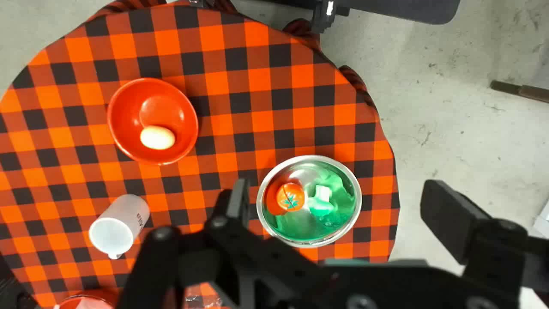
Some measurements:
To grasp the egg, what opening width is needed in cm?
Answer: 4.4 centimeters
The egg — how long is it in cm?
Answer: 6.3 centimeters
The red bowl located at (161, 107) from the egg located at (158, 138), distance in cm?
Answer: 6.7 centimeters
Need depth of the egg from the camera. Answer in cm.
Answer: 58.6 centimeters
